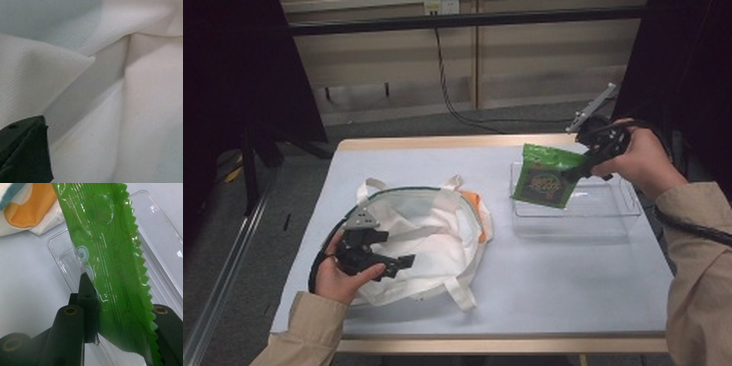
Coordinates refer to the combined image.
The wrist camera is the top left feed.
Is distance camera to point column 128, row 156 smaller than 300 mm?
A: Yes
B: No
A
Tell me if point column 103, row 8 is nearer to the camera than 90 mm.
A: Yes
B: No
B
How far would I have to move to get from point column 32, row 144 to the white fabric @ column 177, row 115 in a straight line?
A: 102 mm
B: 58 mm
A
